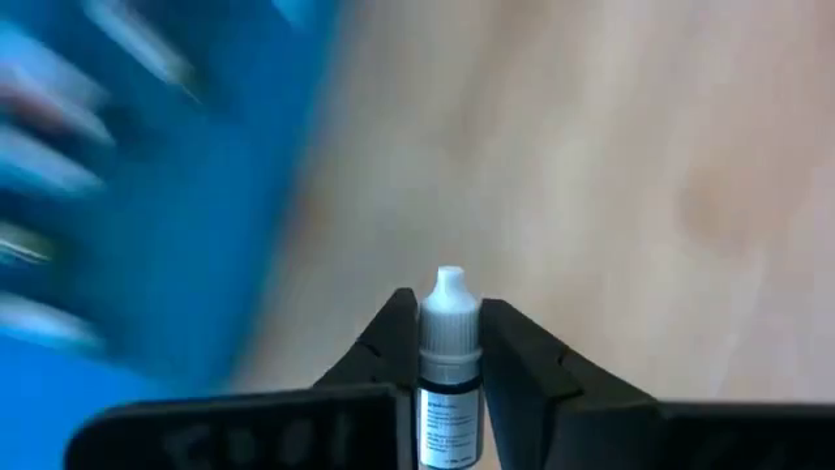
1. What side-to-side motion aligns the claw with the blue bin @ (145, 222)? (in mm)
130 mm to the left
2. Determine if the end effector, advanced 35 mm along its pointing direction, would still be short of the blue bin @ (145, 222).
yes
